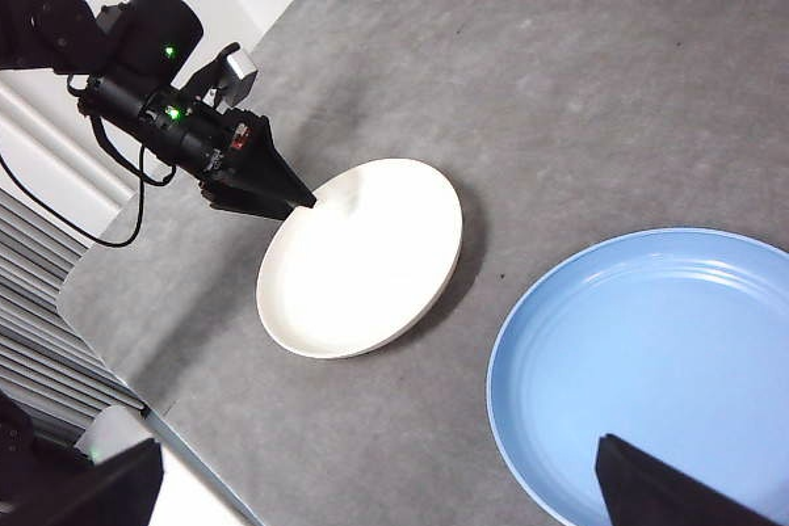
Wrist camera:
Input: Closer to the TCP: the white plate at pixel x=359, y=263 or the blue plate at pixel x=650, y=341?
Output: the blue plate
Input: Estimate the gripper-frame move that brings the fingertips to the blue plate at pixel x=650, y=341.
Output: right by 6.5 inches, down by 3.0 inches and forward by 9.0 inches
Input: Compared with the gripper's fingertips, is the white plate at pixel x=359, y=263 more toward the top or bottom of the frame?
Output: top
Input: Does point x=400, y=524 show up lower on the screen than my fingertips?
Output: yes
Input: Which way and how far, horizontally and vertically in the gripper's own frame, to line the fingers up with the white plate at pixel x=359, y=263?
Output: left by 0.7 inches and down by 3.0 inches
